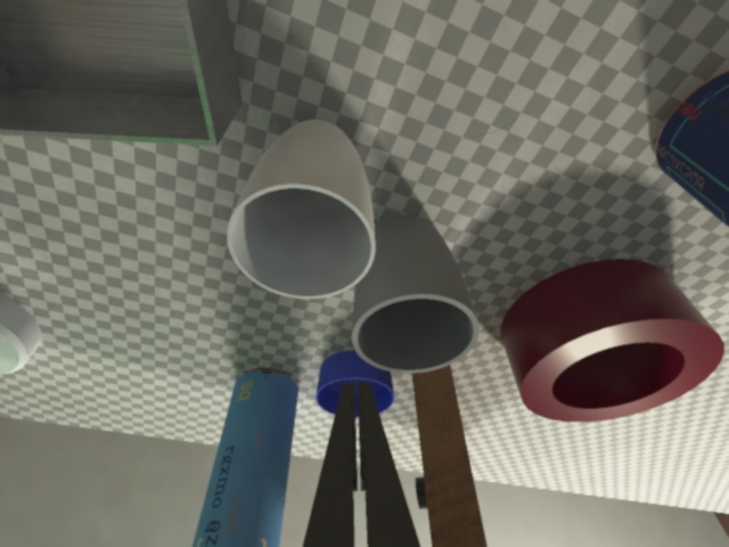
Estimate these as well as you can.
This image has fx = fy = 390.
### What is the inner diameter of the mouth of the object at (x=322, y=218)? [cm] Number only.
4.8

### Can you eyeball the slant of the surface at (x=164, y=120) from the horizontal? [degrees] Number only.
90

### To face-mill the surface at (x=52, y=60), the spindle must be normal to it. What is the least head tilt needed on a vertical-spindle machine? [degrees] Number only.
0

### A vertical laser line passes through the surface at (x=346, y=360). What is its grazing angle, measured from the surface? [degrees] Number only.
4

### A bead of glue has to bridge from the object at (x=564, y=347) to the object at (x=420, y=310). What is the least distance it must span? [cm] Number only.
6.4

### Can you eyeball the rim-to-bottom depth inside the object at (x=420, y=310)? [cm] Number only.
6.5

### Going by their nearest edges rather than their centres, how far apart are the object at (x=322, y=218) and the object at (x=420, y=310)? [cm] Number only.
1.9

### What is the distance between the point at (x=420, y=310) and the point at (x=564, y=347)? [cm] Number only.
8.3

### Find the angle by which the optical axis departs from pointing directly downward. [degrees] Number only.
43

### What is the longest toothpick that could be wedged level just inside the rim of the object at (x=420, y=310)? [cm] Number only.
5.3

